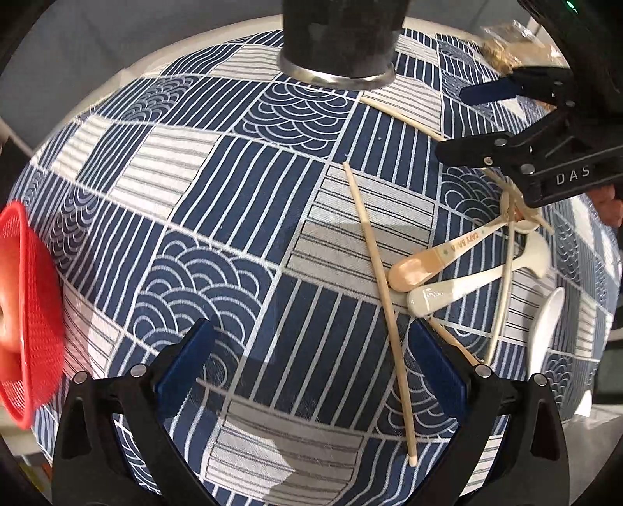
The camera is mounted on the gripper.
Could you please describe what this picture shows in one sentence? Black robotic grippers are positioned around a round table with a blue and white patterned cloth, on which there are spoons, chopsticks, a dark cylindrical object and a red basket.
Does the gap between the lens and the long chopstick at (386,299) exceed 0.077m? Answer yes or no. yes
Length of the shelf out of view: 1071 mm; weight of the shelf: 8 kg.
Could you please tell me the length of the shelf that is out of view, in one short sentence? The shelf is 1071 mm long.
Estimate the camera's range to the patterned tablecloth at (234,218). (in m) 0.129m
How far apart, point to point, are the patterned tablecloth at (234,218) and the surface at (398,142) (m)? 0.125m
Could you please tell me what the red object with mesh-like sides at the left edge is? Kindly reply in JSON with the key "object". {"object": "basket"}
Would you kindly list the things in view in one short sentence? In view are a patterned tablecloth, spoons, chopsticks, a red basket, a dark cylindrical object and black robotic grippers.
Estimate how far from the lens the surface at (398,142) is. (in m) 0.152m
